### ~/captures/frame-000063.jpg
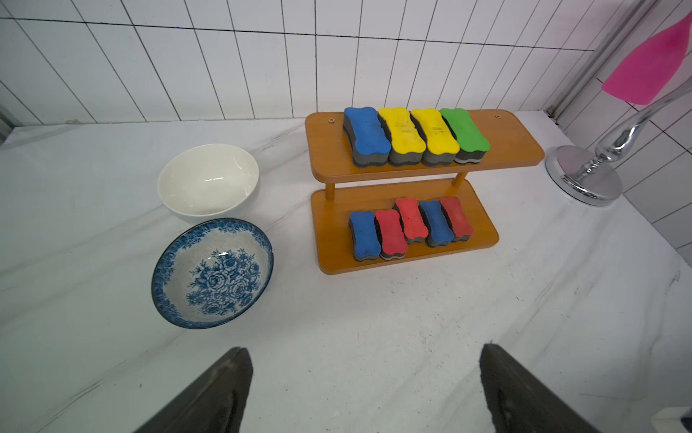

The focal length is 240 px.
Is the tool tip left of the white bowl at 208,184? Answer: Nope.
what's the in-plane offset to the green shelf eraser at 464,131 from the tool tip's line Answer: Right by 12.1 cm, then up by 4.5 cm.
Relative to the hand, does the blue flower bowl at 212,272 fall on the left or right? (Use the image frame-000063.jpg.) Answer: Left.
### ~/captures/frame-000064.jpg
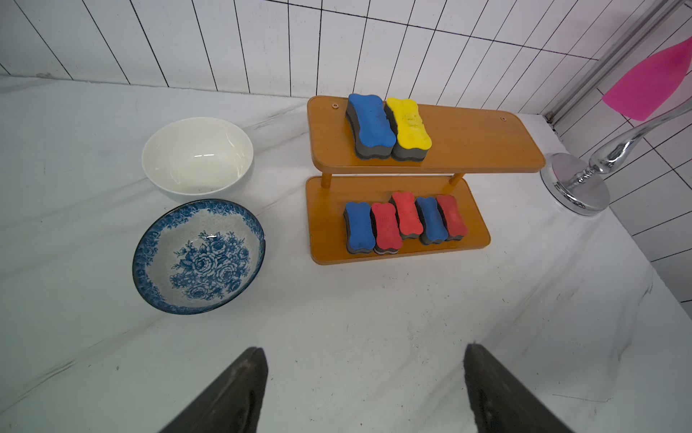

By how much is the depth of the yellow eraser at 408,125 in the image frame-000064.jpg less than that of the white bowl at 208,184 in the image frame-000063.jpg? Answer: 11.1 cm.
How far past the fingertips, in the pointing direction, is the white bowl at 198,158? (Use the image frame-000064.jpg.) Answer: ~27.3 cm.
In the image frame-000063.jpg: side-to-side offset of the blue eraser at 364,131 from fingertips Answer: Right by 0.7 cm.
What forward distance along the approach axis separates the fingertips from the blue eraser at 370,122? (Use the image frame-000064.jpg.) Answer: ~18.7 cm.
